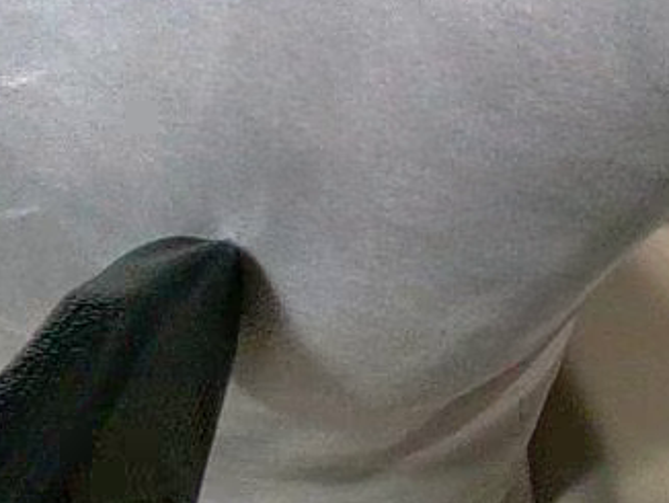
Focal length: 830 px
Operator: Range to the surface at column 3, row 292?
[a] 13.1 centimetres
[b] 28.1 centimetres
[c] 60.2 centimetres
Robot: [a]
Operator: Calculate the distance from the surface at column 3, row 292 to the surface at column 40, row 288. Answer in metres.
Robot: 0.010 metres
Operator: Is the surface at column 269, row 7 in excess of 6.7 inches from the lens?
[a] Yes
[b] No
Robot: [b]
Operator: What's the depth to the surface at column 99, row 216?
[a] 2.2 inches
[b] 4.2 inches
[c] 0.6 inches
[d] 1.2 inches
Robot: [b]
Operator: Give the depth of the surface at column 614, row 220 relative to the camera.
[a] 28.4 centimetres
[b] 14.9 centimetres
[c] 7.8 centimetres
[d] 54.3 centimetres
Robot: [c]
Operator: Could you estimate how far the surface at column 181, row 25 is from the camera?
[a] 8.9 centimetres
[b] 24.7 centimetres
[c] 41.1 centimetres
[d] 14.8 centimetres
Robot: [a]
